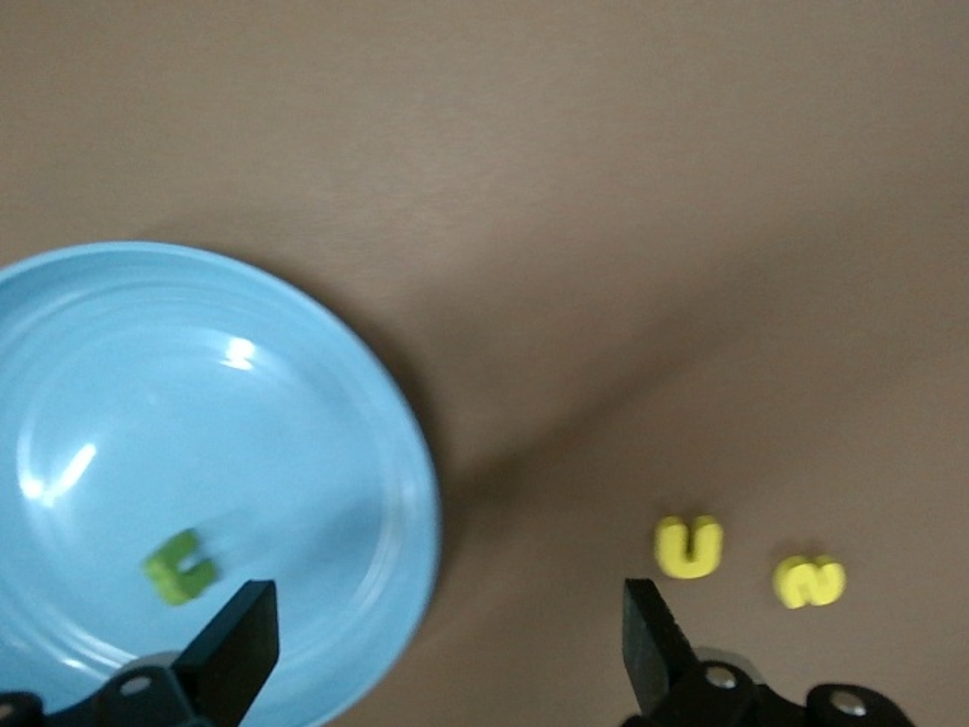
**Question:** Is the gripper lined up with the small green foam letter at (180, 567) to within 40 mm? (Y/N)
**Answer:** N.

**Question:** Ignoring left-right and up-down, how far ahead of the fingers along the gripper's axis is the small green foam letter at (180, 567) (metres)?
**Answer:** 0.059 m.

